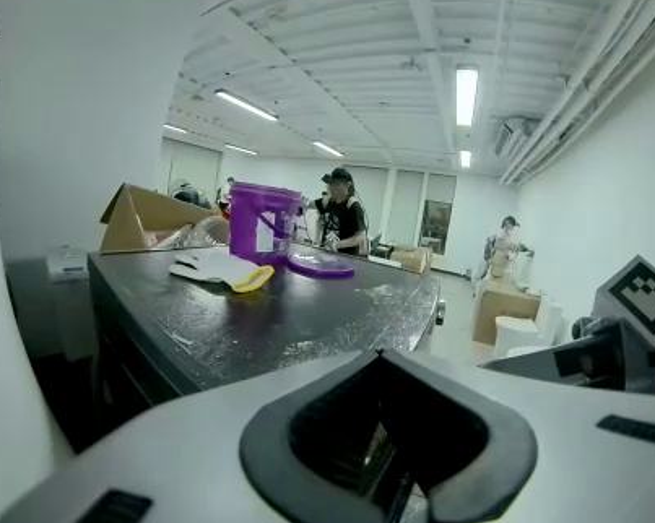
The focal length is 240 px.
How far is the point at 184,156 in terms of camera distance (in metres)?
4.58

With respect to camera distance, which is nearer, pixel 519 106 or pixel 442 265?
pixel 519 106

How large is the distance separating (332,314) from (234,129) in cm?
546.0

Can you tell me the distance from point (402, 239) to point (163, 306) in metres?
4.61

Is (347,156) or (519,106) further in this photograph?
(347,156)

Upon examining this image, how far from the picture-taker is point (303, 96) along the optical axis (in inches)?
128.95

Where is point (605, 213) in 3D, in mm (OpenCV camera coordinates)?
(2261, -341, 1212)

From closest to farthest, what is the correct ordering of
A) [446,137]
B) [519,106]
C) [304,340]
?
[304,340], [519,106], [446,137]

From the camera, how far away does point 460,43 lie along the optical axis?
141.3cm

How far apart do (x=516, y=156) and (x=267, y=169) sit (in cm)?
478.3

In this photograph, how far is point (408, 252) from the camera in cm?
450.4

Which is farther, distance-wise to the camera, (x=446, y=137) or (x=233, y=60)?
(x=446, y=137)

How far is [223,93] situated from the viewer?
2.85 m

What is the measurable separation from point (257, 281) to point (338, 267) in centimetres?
22.5

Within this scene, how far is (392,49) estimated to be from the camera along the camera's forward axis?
1793 millimetres

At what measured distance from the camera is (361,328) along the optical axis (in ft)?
0.99

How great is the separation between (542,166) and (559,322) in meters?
2.62

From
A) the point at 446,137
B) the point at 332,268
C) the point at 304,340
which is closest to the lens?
the point at 304,340

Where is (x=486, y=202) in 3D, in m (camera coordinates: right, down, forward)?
(3.045, -1.119, 3.992)

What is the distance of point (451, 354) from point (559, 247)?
5.979 ft

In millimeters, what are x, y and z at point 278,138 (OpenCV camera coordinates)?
(-1045, -2428, 4613)

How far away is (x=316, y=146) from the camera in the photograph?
459.0cm

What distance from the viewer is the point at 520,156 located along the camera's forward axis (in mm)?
2752
